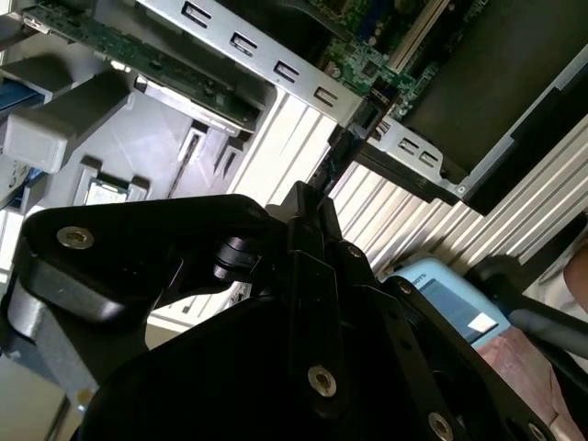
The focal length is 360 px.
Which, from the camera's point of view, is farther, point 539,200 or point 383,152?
point 539,200

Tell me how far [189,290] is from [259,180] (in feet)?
0.97

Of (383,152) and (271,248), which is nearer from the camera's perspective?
(271,248)

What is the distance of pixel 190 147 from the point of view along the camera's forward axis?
33.8cm

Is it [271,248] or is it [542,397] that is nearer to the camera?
[271,248]

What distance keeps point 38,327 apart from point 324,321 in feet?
0.19

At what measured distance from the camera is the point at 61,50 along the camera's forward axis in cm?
29.4

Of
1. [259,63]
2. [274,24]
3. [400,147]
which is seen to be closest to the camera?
[259,63]

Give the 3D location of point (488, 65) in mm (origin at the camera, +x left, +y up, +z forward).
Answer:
(-148, 117, 274)

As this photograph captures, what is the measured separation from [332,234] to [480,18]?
0.28 m

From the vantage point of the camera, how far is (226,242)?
10.0cm

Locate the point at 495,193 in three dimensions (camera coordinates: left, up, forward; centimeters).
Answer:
(-12.1, 1.6, 21.6)

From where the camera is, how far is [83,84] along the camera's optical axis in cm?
28.1

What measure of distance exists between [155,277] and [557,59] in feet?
0.88

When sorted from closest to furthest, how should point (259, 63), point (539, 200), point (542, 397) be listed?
point (259, 63)
point (539, 200)
point (542, 397)

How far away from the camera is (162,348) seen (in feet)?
0.21

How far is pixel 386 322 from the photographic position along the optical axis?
8.5 centimetres

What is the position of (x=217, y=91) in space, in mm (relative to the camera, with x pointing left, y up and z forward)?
(61, 103, 291)

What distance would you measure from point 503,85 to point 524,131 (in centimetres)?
7.3

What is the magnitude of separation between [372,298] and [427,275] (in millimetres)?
368

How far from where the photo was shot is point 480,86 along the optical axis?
0.27 m

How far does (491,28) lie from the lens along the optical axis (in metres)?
0.28

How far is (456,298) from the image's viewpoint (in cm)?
46.6
